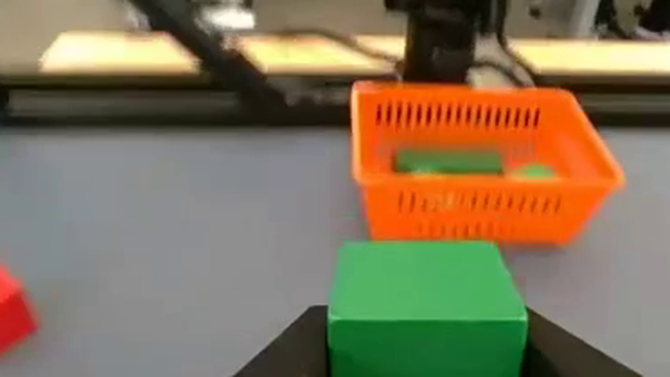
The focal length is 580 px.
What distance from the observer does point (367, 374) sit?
0.09 meters

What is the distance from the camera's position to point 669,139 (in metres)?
0.46

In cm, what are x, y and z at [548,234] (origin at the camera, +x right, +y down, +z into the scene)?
(12.8, 2.8, 34.1)

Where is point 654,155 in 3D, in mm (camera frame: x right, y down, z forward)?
(246, -25, 437)

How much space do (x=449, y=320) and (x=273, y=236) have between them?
0.28 m

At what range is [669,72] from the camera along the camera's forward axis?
0.52m

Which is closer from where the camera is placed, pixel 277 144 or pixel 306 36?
pixel 277 144

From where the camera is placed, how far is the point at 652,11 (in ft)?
9.14

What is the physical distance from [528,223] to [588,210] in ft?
0.11

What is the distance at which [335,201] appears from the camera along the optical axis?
1.269 ft

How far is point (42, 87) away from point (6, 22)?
222.1 cm

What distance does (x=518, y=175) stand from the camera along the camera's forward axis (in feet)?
1.20

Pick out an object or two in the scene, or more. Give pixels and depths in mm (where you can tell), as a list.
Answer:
- green block [428, 358]: 85 mm
- orange tray [485, 167]

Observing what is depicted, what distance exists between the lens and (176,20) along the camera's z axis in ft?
1.39

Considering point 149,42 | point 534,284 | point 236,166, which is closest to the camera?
point 534,284

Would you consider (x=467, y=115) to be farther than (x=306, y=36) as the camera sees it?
No

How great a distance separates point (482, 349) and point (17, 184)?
397mm

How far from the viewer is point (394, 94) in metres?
0.40
